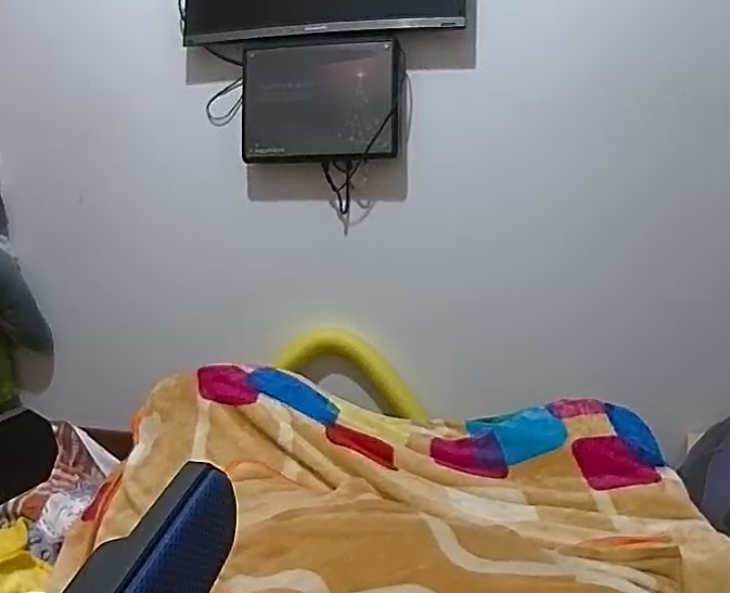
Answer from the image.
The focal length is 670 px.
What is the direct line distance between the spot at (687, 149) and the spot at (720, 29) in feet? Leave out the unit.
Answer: 1.1
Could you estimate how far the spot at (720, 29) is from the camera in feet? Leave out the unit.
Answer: 4.7
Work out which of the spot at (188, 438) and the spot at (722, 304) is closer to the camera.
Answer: spot at (188, 438)
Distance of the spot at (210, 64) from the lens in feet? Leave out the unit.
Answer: 5.5
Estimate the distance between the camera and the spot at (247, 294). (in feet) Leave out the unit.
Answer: 5.8
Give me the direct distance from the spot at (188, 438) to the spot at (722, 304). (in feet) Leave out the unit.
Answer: 4.4
